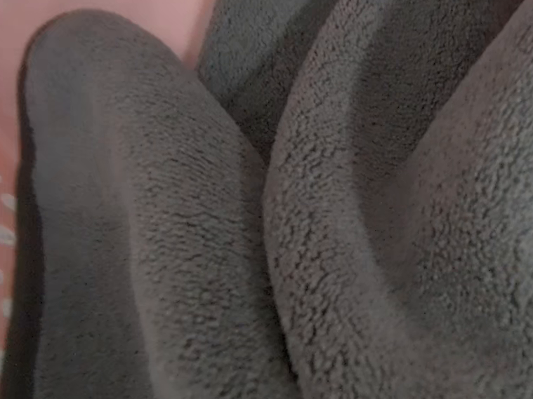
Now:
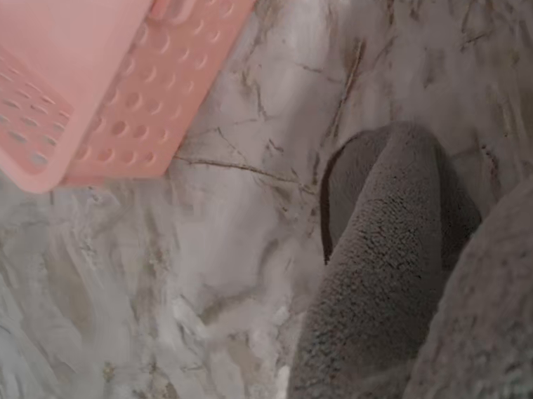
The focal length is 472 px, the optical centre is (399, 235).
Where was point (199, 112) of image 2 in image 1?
hidden
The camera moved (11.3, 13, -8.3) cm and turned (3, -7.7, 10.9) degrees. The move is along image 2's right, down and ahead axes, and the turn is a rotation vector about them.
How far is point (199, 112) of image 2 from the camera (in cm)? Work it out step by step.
In image 1: hidden, so can't triangulate
Estimated depth ≈ 27.8 cm
